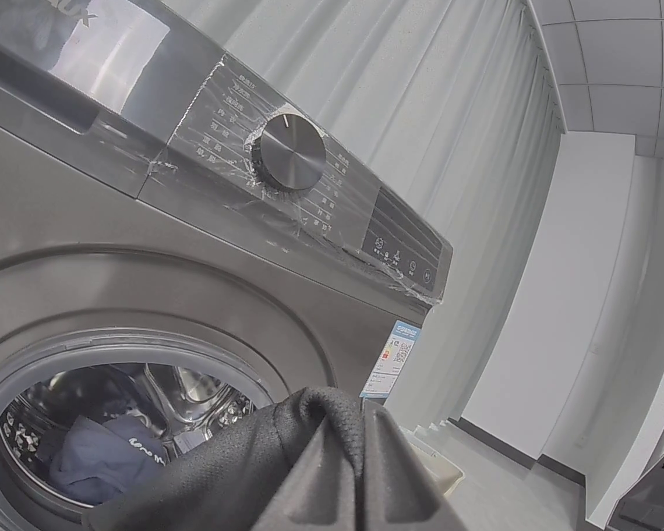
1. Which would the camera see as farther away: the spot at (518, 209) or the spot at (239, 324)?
spot at (518, 209)
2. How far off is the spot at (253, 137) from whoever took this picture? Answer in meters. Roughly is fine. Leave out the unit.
0.2
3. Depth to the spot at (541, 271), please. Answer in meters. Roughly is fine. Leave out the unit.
2.2
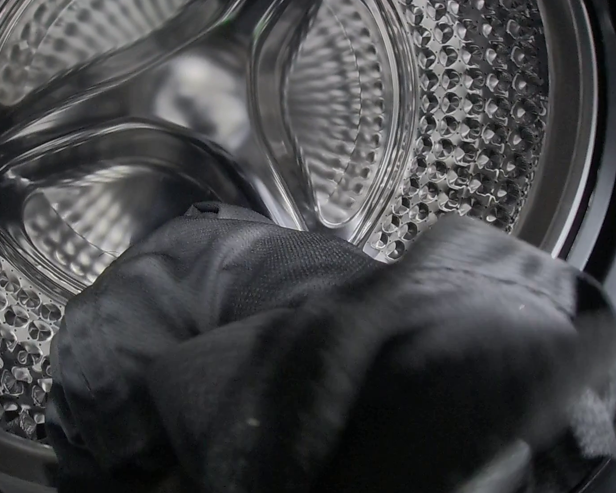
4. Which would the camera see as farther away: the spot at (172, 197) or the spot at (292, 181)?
spot at (292, 181)
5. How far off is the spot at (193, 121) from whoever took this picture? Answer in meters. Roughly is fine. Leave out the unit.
0.2
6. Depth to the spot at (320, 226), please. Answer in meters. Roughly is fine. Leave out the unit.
0.3
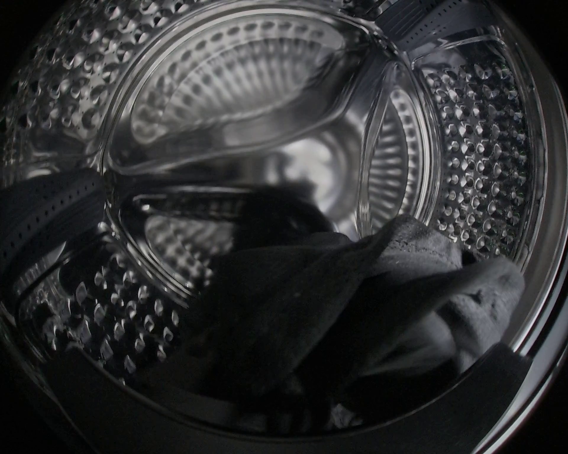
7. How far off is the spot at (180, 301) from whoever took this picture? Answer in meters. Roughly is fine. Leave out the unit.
0.2
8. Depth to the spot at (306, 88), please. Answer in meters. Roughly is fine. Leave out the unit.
0.1
